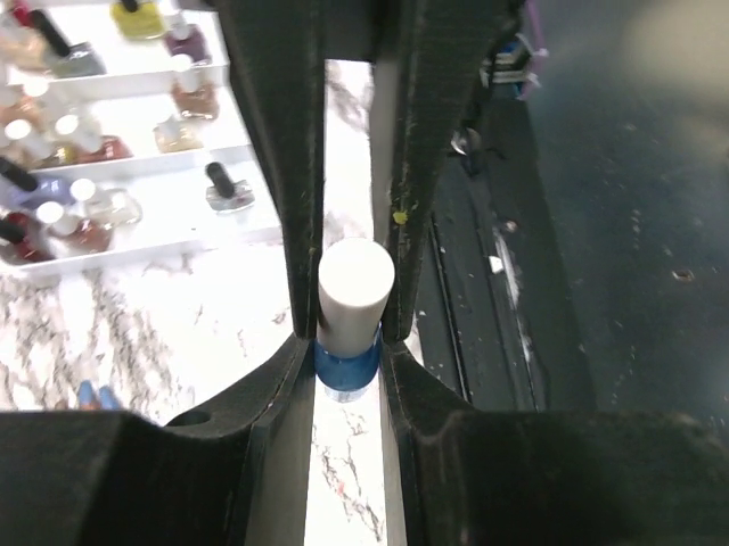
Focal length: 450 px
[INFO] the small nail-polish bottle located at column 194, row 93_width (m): 0.034
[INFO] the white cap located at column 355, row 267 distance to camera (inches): 3.4
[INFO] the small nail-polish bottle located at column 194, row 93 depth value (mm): 388
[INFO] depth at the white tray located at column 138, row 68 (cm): 42.0
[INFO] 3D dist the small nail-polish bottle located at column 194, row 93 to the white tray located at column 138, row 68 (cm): 8.2
